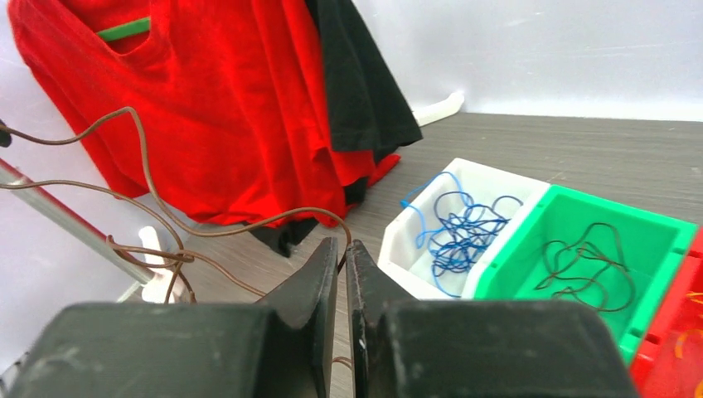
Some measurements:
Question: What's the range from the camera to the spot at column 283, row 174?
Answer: 50.0 cm.

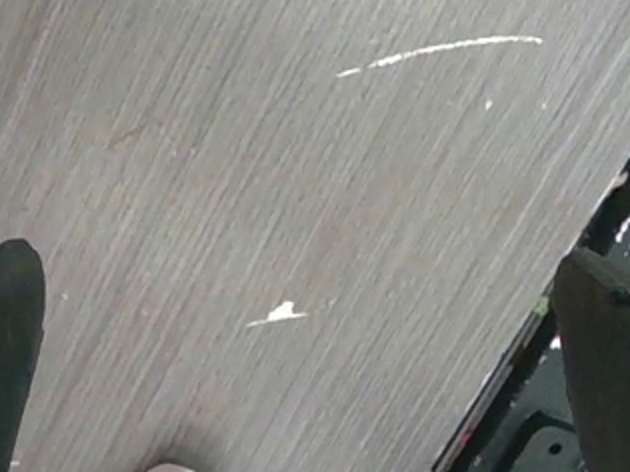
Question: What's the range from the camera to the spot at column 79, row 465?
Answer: 35.4 cm.

